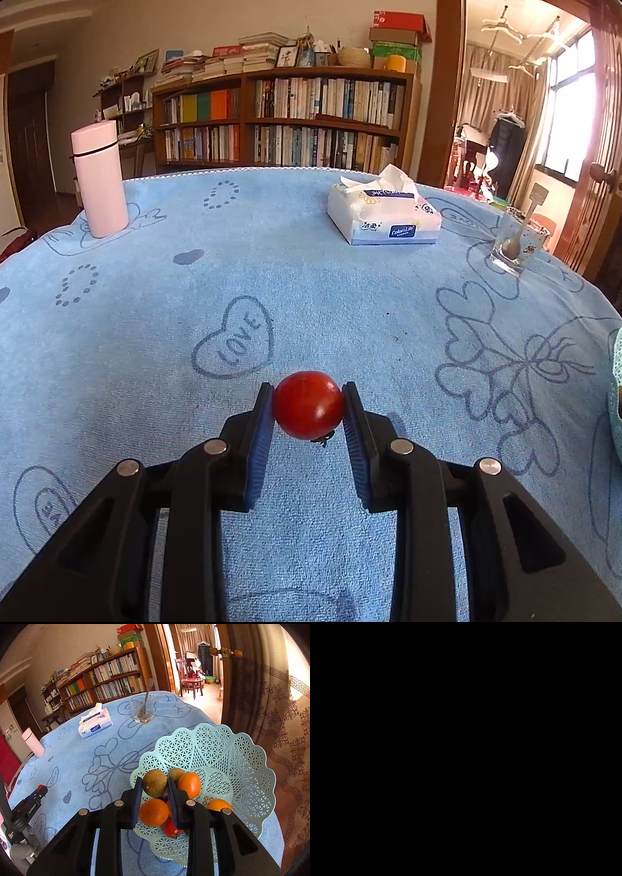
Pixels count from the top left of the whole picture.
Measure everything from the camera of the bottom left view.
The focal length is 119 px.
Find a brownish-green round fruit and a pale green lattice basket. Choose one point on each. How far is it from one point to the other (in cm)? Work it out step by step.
Brownish-green round fruit: at (155, 783), depth: about 10.8 cm
Pale green lattice basket: at (228, 759), depth: about 17.6 cm
Gap in the image plane: about 13.0 cm
Depth gap = 17.6 - 10.8 = 6.8 cm
Distance = sqrt(gap in the image plane^2 + depth gap^2) = sqrt(13.0^2 + 6.8^2) = 14.7 cm
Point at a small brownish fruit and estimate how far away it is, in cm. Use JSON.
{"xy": [176, 773], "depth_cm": 19.0}
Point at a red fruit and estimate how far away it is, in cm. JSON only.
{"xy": [170, 828], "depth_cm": 12.4}
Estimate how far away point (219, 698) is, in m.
2.218
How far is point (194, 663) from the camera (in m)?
2.127
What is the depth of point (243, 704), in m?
0.679
